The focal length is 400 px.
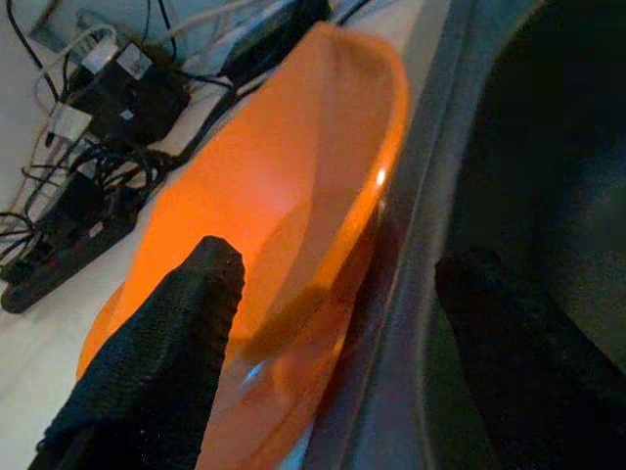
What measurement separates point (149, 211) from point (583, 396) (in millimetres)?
412

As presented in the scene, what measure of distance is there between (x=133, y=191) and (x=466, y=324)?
16.93 inches

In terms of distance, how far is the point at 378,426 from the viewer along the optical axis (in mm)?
131

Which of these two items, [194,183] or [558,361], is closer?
[558,361]

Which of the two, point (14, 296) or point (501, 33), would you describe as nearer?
point (501, 33)

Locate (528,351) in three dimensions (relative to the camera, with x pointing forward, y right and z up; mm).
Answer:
(68, 38, -21)

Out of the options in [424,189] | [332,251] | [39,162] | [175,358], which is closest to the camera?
[175,358]

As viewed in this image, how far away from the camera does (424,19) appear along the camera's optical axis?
0.305 meters

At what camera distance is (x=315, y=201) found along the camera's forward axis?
204 millimetres

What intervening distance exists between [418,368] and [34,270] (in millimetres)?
494

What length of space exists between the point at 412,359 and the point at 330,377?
34mm

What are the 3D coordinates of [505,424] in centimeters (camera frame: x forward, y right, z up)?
(7.3, 3.6, -3.7)

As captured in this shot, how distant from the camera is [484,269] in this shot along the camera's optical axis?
0.271ft

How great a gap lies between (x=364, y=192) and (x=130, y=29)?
0.576 m

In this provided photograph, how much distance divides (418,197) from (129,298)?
0.150 m

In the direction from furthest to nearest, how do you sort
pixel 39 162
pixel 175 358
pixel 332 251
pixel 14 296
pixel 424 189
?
pixel 39 162 > pixel 14 296 > pixel 424 189 > pixel 332 251 > pixel 175 358

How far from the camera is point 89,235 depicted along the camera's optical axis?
16.57 inches

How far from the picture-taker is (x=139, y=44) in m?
0.521

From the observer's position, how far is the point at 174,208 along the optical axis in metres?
0.223

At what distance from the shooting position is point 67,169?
1.625 ft

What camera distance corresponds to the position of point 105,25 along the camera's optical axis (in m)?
0.526

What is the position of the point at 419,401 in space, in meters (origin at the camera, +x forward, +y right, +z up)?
(0.133, 0.036, -0.059)

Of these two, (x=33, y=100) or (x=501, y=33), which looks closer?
(x=501, y=33)
